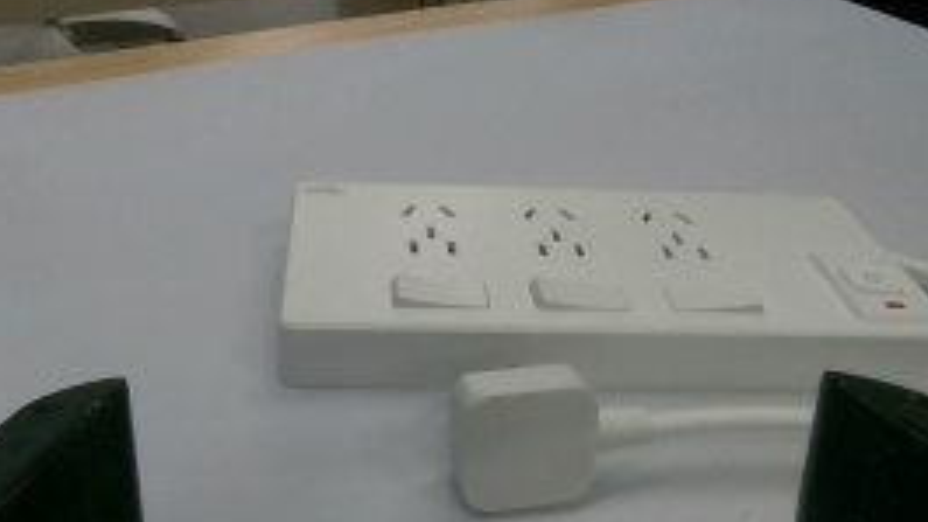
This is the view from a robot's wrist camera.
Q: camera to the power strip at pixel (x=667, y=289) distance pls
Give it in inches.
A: 9.5 inches from the camera.
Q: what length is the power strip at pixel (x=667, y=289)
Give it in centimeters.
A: close to 20.5 centimeters
